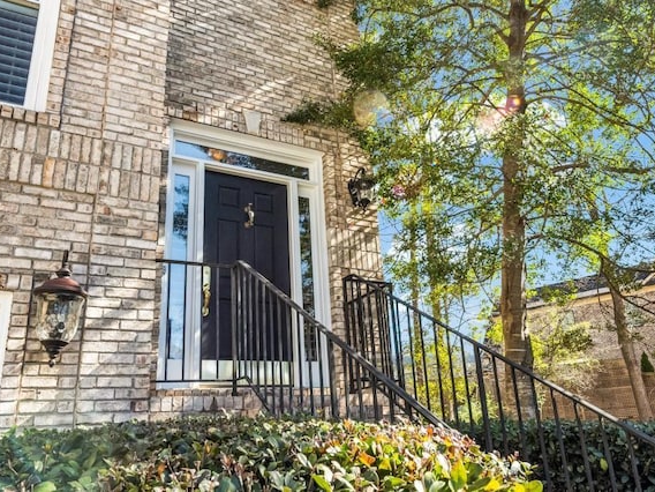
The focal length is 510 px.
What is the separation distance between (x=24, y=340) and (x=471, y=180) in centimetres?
336

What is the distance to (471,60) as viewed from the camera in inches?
198

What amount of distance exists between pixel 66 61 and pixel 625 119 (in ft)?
15.1

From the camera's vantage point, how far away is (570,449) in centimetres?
336

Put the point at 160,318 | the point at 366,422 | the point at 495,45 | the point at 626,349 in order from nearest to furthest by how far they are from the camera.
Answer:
the point at 366,422 → the point at 160,318 → the point at 495,45 → the point at 626,349

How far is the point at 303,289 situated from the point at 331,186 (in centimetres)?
98

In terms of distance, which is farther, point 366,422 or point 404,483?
point 366,422

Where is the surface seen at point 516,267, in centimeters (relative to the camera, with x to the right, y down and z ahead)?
(172, 19, 470)

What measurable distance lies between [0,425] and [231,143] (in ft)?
8.65

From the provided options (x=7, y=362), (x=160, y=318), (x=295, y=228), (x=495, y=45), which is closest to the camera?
(x=7, y=362)

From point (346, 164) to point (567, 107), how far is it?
2.59m

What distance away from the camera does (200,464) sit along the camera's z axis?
141 centimetres

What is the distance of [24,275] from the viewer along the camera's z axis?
2825mm

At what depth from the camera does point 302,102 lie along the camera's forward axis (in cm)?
475

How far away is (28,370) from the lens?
2.70 m

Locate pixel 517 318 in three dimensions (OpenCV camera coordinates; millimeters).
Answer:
(1727, 656, 4688)

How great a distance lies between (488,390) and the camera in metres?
9.74

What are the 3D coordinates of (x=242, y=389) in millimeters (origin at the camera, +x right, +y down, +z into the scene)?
(-578, 978, 3484)

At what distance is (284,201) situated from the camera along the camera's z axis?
450cm

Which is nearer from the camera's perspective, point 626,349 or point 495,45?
point 495,45

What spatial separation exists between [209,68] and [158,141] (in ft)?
4.16

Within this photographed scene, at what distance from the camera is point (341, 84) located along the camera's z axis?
5.13 metres

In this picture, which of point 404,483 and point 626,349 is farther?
point 626,349
